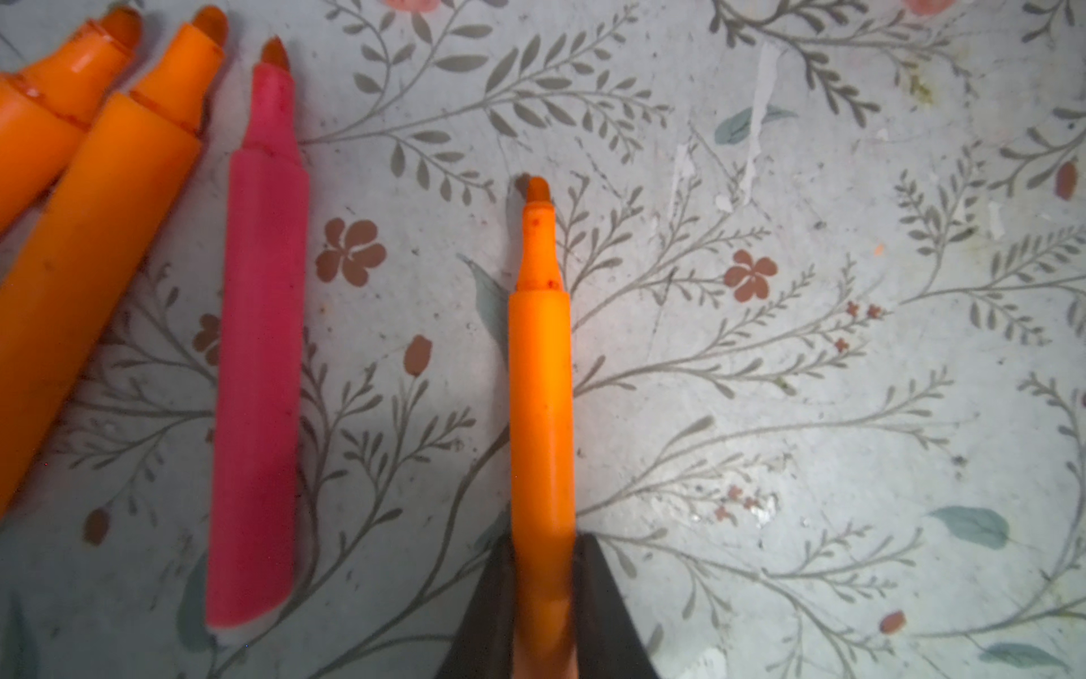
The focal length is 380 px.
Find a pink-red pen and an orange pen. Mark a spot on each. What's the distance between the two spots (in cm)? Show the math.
Pink-red pen: at (259, 352), depth ≈ 8.1 cm
Orange pen: at (539, 382), depth ≈ 8.7 cm
Gap in the image plane ≈ 6.0 cm
Depth gap = 8.7 - 8.1 = 0.6 cm
Total distance = √(gap in the image plane² + depth gap²) = √(6.0² + 0.6²) = 6.0 cm
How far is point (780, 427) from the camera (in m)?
0.104
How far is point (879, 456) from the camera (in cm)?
10.7
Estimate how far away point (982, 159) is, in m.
0.110
